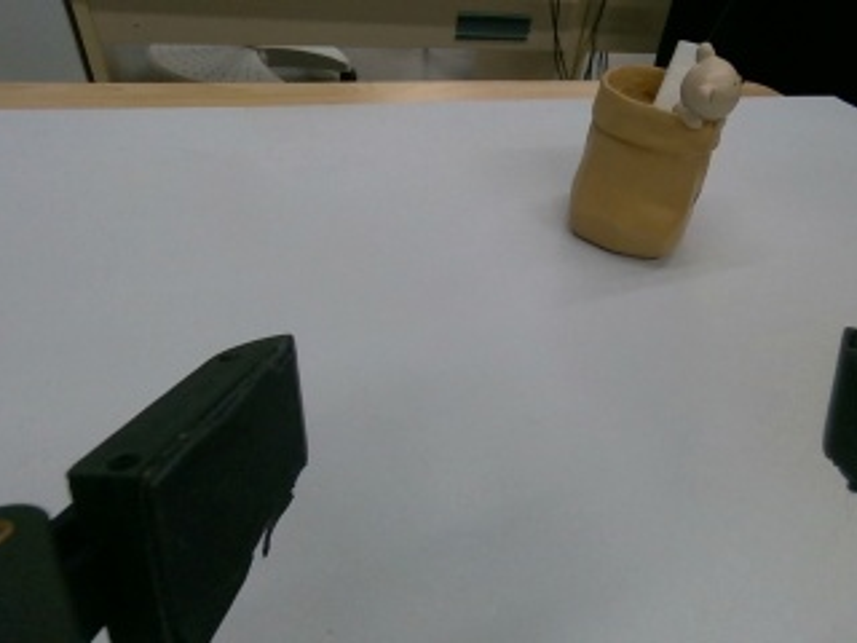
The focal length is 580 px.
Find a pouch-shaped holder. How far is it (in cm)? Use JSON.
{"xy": [644, 167], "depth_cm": 28.5}
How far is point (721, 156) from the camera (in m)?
0.449
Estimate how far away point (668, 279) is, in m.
0.305
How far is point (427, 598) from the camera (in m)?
0.162
